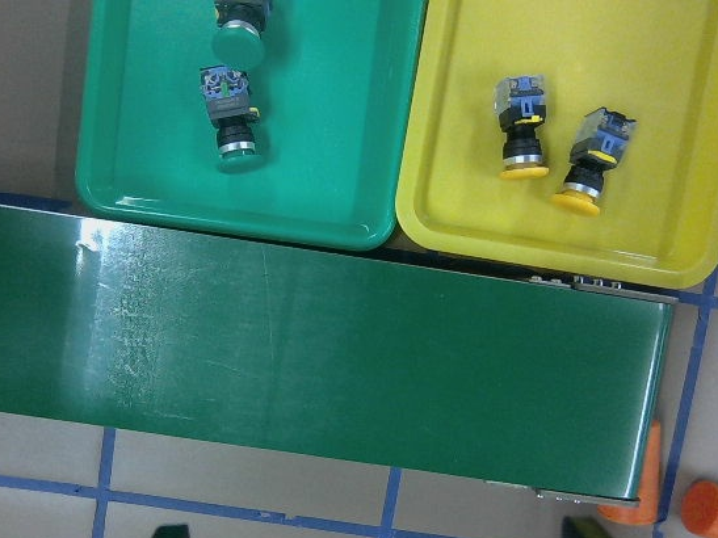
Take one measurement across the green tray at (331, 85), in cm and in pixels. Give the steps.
Real size: about 24.8 cm
Opposite edges: (86, 93), (404, 126)
Size in the image = sqrt((404 - 86)^2 + (126 - 93)^2) = 320 px
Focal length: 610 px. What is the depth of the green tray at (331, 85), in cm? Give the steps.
Depth = focal length * real size / size in the image = 610 * 24.8 / 320 = 47.3 cm
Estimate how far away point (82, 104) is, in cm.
47.3
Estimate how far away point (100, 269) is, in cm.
44.1
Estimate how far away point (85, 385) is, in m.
0.447
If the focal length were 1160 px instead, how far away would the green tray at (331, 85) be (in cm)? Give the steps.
Depth = focal length * real size / size in the image = 1160 * 24.8 / 320 = 89.9 cm
